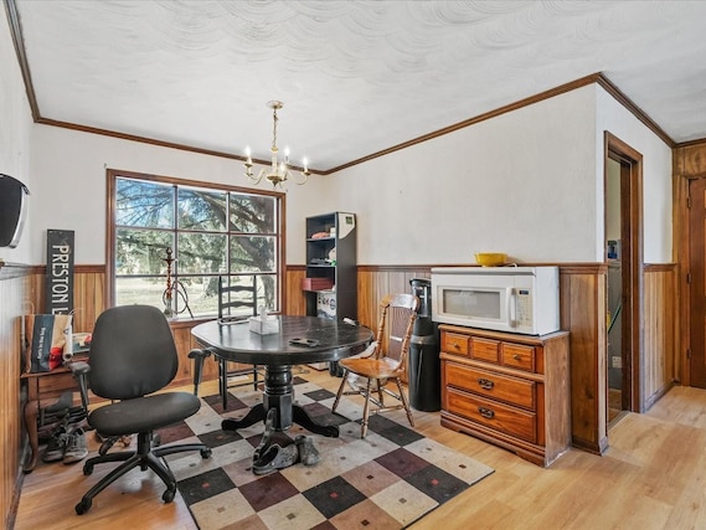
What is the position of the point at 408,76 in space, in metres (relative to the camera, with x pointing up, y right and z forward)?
(1.29, 0.38, 2.60)

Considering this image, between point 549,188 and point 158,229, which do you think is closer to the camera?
point 549,188

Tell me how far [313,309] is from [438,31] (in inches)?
138

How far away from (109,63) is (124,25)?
50cm

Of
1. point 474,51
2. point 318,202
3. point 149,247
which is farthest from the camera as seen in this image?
point 318,202

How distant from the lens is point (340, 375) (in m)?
4.27

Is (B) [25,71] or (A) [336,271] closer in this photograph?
(B) [25,71]

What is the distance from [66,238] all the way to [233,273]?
1.66 metres

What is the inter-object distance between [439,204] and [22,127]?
3.31 meters

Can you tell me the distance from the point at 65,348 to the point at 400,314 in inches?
104

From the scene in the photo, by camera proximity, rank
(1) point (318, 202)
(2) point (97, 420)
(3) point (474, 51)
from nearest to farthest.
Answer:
1. (2) point (97, 420)
2. (3) point (474, 51)
3. (1) point (318, 202)

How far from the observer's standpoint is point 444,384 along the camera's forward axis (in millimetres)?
2990

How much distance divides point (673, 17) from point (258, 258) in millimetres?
4051

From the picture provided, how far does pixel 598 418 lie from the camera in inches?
102

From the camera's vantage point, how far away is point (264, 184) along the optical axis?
4591 millimetres

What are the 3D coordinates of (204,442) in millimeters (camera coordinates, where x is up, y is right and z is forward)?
(-1253, -1055, 2631)

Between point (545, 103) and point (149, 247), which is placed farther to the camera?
point (149, 247)

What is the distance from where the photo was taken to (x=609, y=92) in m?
2.78

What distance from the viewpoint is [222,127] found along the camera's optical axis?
136 inches

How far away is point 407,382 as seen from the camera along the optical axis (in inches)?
150

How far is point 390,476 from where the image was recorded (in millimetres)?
2255

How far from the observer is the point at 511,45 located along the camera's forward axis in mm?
2258

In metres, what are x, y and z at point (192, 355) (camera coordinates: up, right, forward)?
(-0.61, -1.07, 2.49)
